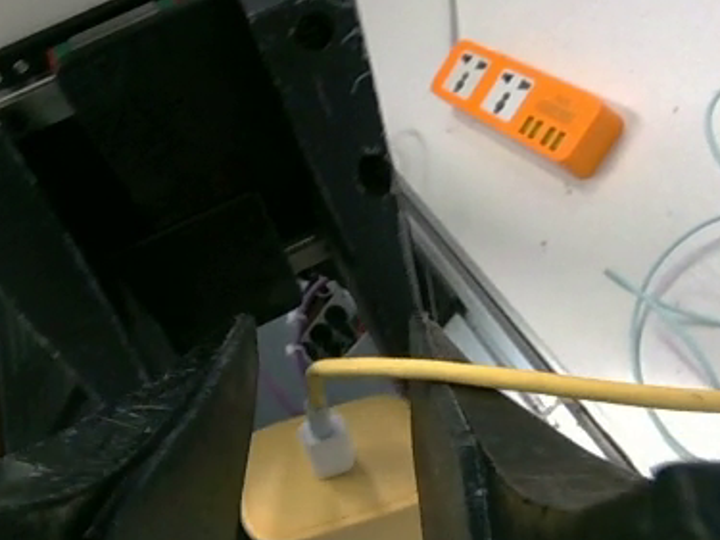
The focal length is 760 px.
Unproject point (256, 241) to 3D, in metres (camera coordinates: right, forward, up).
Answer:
(-0.026, 0.189, 0.007)

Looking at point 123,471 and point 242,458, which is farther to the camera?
point 242,458

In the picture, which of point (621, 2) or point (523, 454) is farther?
point (621, 2)

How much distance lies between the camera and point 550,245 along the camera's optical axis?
1.657 feet

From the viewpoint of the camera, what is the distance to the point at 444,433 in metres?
0.089

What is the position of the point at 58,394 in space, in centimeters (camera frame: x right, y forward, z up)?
(-36.7, 91.8, -15.2)

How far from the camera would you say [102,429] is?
0.297 feet

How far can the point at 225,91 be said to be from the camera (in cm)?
16.0

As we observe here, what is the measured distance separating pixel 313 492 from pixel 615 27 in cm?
45.8

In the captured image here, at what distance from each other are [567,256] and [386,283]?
35.6 centimetres

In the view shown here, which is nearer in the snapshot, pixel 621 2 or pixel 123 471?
pixel 123 471

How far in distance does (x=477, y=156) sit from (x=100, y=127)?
451 millimetres

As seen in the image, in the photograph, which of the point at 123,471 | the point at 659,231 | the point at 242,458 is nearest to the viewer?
the point at 123,471

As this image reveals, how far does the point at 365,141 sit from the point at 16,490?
0.344 feet

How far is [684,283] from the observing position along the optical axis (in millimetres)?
431

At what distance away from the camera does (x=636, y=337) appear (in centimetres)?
44.3

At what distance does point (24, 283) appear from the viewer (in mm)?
149

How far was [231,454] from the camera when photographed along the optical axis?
11.9 centimetres

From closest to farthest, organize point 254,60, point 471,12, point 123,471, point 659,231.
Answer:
point 123,471 < point 254,60 < point 659,231 < point 471,12

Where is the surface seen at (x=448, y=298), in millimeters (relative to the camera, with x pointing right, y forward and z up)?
(65, 555, -21)

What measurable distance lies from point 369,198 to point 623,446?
0.322m

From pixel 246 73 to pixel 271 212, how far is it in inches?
1.53

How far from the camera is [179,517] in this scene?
0.291 ft
